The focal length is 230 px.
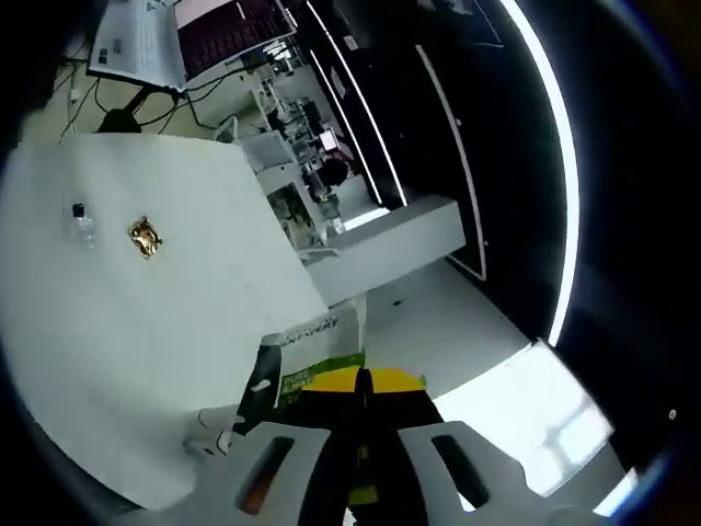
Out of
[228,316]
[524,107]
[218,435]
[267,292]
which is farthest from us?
[524,107]

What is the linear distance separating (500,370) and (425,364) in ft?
3.276

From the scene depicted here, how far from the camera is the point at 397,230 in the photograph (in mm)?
3359

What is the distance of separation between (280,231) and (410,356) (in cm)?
260.7

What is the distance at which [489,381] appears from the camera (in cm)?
211.5

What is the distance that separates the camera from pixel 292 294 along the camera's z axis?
0.902m

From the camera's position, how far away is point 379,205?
589.0 centimetres

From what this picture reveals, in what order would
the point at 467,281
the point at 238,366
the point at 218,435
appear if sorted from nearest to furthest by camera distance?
the point at 218,435, the point at 238,366, the point at 467,281

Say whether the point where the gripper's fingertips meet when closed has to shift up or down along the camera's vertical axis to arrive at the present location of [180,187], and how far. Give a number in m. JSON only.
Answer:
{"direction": "up", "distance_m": 0.224}

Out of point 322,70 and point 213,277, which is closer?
point 213,277

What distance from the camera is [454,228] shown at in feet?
11.283

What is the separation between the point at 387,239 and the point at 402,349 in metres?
1.613

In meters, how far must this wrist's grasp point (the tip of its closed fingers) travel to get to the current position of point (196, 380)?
0.319

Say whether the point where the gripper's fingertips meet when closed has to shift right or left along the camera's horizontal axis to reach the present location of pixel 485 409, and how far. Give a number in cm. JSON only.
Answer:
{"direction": "right", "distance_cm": 142.9}

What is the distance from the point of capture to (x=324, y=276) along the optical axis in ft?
11.427

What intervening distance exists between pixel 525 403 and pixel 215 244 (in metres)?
2.905

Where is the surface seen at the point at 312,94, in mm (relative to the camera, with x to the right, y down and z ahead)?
(-996, -3975, 4377)

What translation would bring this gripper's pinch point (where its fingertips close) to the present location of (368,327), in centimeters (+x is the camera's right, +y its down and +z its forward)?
(23.2, 101.7, 362.7)

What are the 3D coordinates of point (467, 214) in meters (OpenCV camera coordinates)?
(1.765, -0.762, 3.287)

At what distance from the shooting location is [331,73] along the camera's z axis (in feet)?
14.029

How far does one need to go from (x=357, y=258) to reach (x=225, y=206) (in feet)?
9.388

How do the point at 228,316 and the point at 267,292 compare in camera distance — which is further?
the point at 267,292

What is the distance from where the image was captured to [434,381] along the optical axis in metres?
2.461

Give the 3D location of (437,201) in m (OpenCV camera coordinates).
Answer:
(1.372, -1.022, 3.580)

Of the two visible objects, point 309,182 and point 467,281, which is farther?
point 467,281

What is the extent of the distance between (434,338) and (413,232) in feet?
5.188

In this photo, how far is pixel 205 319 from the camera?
1.193 ft
